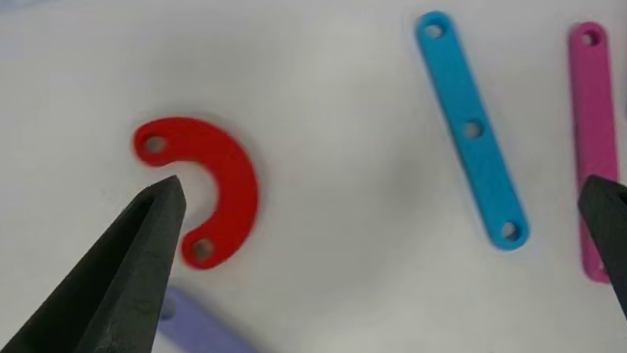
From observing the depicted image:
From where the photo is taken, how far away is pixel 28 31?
24.3cm

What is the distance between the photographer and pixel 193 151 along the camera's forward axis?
0.229m

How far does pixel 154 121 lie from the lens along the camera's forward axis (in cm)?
23.0

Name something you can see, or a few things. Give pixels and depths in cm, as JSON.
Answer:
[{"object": "blue bar", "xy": [471, 127], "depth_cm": 24.0}]

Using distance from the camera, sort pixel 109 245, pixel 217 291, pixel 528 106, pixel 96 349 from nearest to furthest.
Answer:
1. pixel 96 349
2. pixel 109 245
3. pixel 217 291
4. pixel 528 106

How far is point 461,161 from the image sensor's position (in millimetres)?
239

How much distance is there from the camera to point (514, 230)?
23.3cm

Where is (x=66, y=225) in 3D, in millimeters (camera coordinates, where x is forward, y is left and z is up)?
(228, 107, -22)

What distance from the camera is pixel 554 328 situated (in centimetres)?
22.7

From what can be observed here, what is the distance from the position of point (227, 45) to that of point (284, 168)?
0.210ft

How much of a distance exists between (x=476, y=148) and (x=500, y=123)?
22mm

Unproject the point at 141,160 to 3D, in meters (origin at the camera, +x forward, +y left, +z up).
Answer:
(0.228, 0.074, 0.006)

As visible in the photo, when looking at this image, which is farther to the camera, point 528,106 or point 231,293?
point 528,106

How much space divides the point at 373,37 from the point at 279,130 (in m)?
0.064

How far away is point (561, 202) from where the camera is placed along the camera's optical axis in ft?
0.781

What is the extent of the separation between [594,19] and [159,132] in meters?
0.220

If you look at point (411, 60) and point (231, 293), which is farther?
point (411, 60)

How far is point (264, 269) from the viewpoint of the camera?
0.228 meters
